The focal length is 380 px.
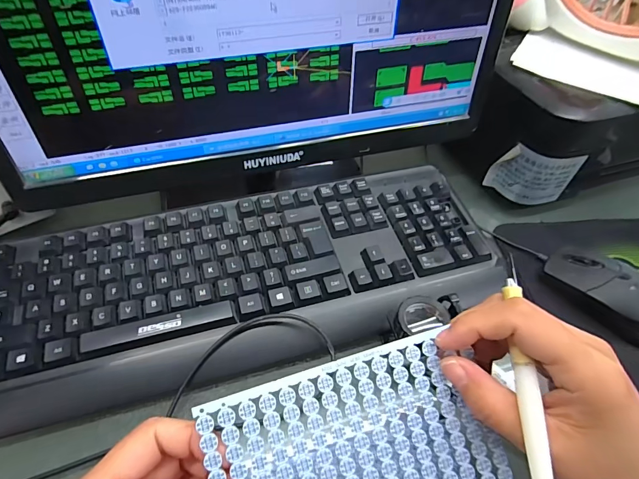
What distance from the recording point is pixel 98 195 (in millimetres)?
347

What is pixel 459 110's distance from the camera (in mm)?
389

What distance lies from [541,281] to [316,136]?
0.253 m

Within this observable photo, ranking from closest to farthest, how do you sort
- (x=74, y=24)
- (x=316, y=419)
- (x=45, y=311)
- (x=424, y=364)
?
(x=316, y=419), (x=424, y=364), (x=74, y=24), (x=45, y=311)

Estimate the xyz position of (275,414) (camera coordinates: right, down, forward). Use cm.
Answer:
(-2.2, 8.7, 18.7)

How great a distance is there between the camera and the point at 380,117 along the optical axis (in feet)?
1.193

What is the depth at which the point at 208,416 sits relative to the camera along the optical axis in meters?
0.179

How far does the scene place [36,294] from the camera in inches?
11.28

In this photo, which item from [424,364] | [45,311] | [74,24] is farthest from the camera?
[45,311]

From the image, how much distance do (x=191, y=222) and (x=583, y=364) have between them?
0.294m

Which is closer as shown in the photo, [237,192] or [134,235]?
[134,235]

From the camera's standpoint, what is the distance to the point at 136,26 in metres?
0.256

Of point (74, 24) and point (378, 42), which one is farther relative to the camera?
point (378, 42)

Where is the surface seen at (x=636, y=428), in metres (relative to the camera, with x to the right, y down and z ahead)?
(0.138, 0.083, 0.174)

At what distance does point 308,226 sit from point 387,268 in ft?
0.263

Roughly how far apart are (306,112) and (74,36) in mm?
325

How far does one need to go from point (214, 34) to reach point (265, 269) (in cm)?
18.5

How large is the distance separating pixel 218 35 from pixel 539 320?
27.6 cm

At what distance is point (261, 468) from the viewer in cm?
18.1

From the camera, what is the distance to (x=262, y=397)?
0.187 metres

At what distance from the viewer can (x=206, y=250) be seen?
1.060ft

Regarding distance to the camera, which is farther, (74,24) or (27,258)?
(27,258)

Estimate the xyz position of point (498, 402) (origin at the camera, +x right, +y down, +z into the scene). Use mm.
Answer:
(88, 80, 192)
